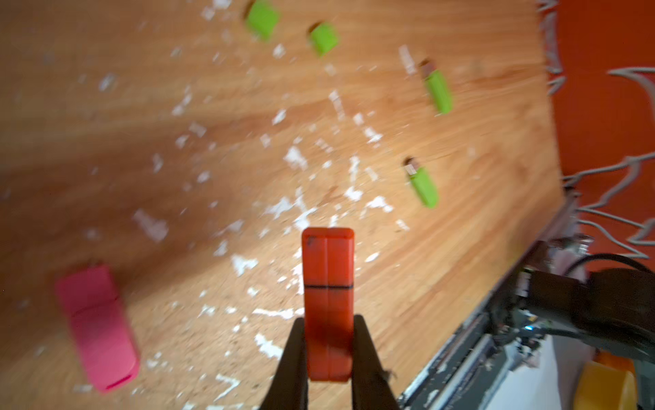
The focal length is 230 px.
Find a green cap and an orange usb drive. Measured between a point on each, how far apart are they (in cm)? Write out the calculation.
Green cap: pixel (324, 35), depth: about 18.0 cm
Orange usb drive: pixel (328, 244), depth: about 7.6 cm
Offset across the image: about 13.4 cm
Depth offset = 18.0 - 7.6 = 10.4 cm
Distance = sqrt(offset across the image^2 + depth offset^2) = sqrt(13.4^2 + 10.4^2) = 17.0 cm
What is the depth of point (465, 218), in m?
0.289
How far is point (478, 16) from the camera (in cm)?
30.7
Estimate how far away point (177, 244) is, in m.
0.136
